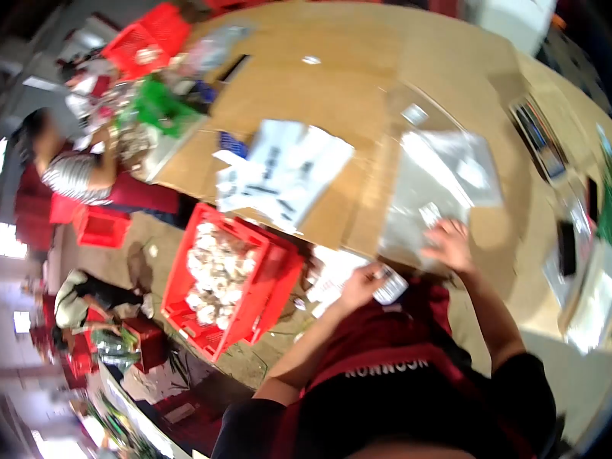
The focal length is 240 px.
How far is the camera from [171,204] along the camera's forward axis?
1330 mm

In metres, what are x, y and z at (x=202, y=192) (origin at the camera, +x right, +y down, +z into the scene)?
(-0.365, -0.132, 0.765)

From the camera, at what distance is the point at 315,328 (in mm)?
407

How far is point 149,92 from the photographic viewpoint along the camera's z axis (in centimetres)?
54.7

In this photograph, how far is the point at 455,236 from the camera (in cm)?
47.7

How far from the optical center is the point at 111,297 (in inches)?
60.13

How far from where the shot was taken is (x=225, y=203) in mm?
701

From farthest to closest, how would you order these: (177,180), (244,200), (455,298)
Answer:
(455,298) > (177,180) > (244,200)

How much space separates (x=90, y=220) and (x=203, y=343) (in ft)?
7.135

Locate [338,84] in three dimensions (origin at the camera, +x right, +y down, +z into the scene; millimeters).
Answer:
(108, -486, 673)

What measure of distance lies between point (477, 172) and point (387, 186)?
24.5cm

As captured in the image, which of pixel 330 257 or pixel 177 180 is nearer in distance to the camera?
pixel 177 180

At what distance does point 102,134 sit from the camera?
2.717 ft

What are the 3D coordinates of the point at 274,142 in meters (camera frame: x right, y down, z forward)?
(-0.094, -0.259, 0.662)

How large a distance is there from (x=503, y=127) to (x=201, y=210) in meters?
1.270

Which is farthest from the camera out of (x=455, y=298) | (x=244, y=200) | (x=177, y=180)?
(x=455, y=298)

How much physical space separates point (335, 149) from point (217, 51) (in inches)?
38.64

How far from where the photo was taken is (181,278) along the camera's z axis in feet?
3.512

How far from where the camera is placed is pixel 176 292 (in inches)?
42.50

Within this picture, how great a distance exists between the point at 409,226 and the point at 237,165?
53.7 cm

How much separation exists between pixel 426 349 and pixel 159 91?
93.7 centimetres

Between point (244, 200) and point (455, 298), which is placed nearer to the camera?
point (244, 200)
